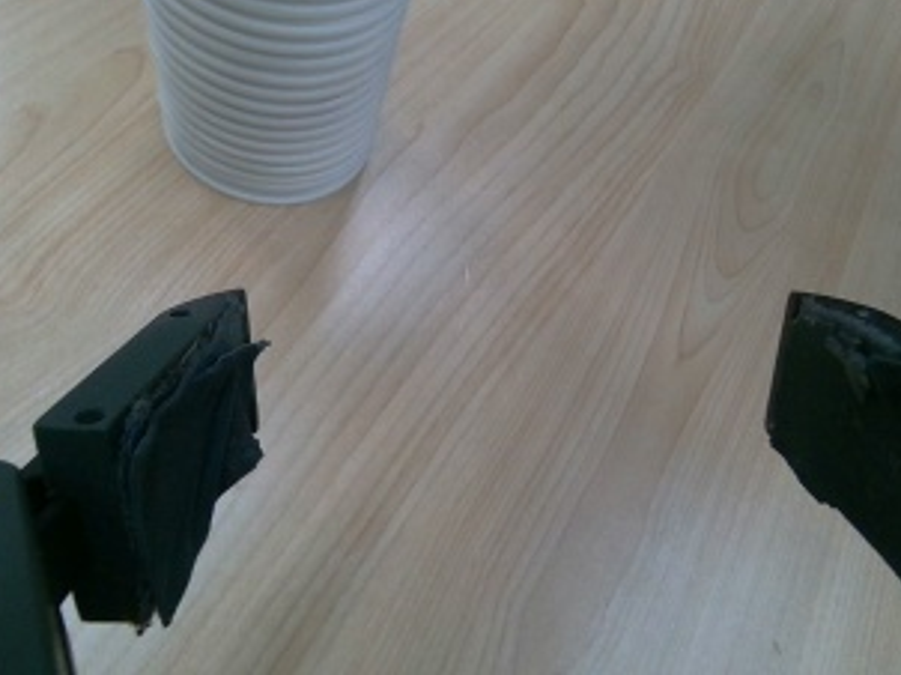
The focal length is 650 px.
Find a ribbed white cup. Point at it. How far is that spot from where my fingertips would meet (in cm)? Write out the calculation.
Where the fingertips would meet: at (505, 328), depth ≈ 11.2 cm
Ribbed white cup: at (272, 28), depth ≈ 15.5 cm
Ahead = object depth - fingertip depth = 15.5 - 11.2 = 4.3 cm
Right of the fingertips ≈ -5.2 cm
Down from the fingertips ≈ -7.2 cm
Distance = sqrt(ahead^2 + right^2 + down^2) = sqrt(4.3^2 + (-5.2)^2 + (-7.2)^2) = 9.9 cm
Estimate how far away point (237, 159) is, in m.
0.20
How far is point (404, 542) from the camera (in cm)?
17.9
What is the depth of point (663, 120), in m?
0.29
